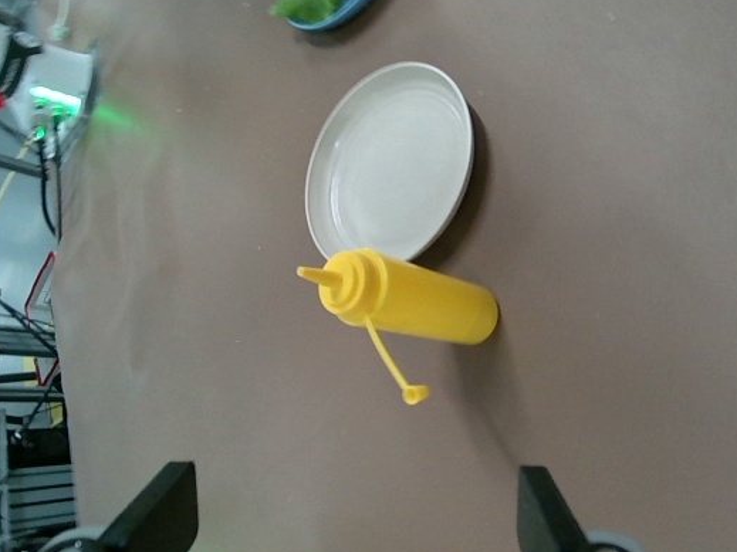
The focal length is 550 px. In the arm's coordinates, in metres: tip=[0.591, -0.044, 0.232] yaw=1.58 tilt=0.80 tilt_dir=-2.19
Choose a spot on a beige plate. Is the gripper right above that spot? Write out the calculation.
Beige plate: pixel (392, 163)
Where the gripper would land: (625, 462)
Offset right in the image ~ -0.170 m
Offset up in the image ~ 0.266 m
Image right, in the arm's axes = (cos(yaw), sin(yaw)) = (cos(1.58), sin(1.58)) = (-0.009, 1.000)
Image up, in the arm's axes = (-sin(yaw), cos(yaw)) = (-1.000, -0.009)
Move = offset right * image right + offset up * image up = -0.170 * (-0.009, 1.000) + 0.266 * (-1.000, -0.009) = (-0.264, -0.172) m
New position = tip + move = (0.591, -0.044) + (-0.264, -0.172) = (0.327, -0.216) m
Distance to move = sqrt((-0.264)**2 + (-0.172)**2) = 0.315 m
Lined up (within 0.02 m)? 0.315 >= 0.02, so no
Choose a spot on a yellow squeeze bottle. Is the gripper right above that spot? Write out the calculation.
Yellow squeeze bottle: pixel (416, 301)
Where the gripper would land: (625, 462)
Offset right in the image ~ -0.077 m
Offset up in the image ~ 0.097 m
Image right, in the arm's axes = (cos(yaw), sin(yaw)) = (cos(1.58), sin(1.58)) = (-0.009, 1.000)
Image up, in the arm's axes = (-sin(yaw), cos(yaw)) = (-1.000, -0.009)
Move = offset right * image right + offset up * image up = -0.077 * (-0.009, 1.000) + 0.097 * (-1.000, -0.009) = (-0.096, -0.078) m
New position = tip + move = (0.591, -0.044) + (-0.096, -0.078) = (0.495, -0.122) m
Distance to move = sqrt((-0.096)**2 + (-0.078)**2) = 0.124 m
Lined up (within 0.02 m)? 0.124 >= 0.02, so no
